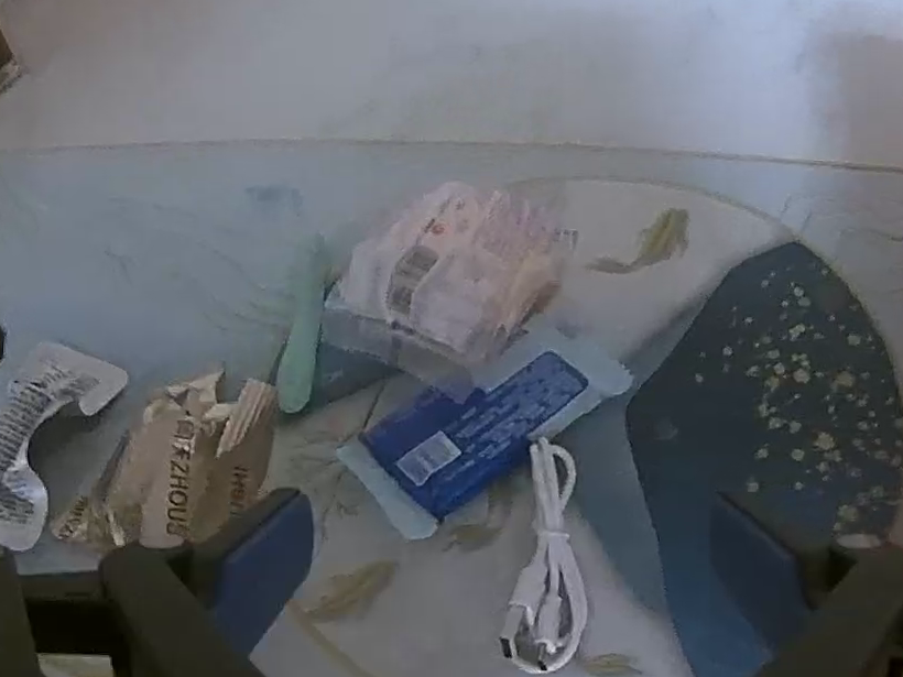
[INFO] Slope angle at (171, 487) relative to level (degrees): 14
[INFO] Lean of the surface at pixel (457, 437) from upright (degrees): 89
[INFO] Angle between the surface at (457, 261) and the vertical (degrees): 82
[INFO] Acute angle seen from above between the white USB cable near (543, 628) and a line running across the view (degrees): 75
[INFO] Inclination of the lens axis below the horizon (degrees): 49
